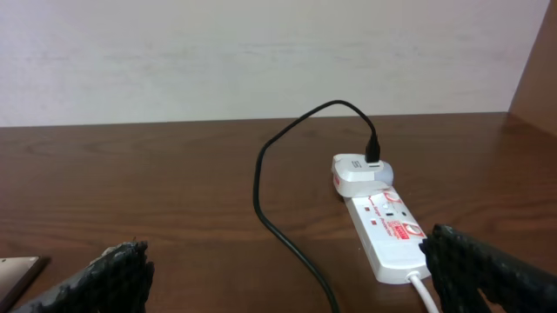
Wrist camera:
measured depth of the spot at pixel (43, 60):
55.4 cm
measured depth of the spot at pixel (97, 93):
59.0 cm
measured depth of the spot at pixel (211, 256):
29.8 cm
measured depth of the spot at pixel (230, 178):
42.0 cm
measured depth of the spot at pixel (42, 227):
33.3 cm
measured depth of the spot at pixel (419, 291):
25.0 cm
